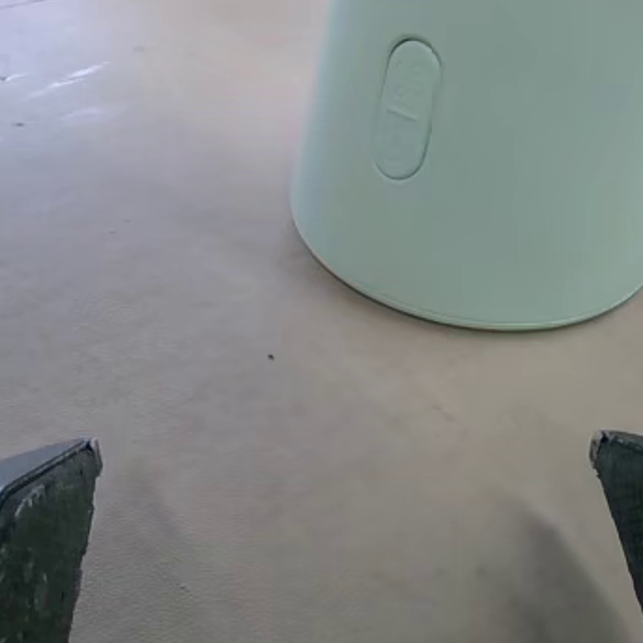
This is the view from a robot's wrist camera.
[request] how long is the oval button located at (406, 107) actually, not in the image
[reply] Approximately 2.3 centimetres.
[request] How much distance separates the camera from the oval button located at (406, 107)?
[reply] Approximately 12.4 centimetres.
